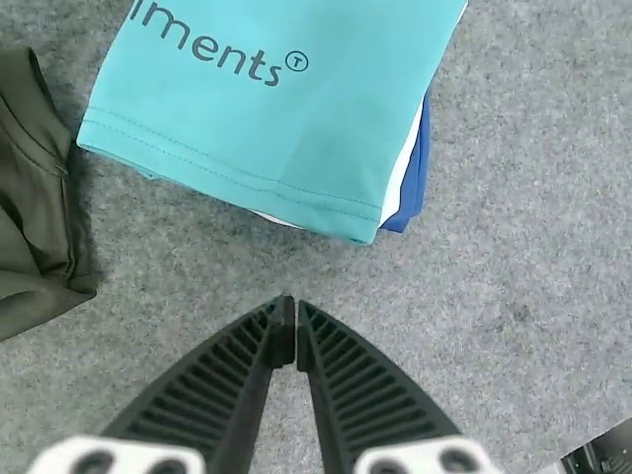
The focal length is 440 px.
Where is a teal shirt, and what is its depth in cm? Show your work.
Pixel: (295, 108)
Edge pixels: (108, 54), (430, 125)
Size in the image = √((430 - 108)² + (125 - 54)²) = 330 px
True size ≈ 17.5 cm
Distance = focal length × true size / size in the image = 440 × 17.5 / 330 = 23.3 cm
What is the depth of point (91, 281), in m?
0.235
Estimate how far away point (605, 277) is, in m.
0.327
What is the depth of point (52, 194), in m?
0.217
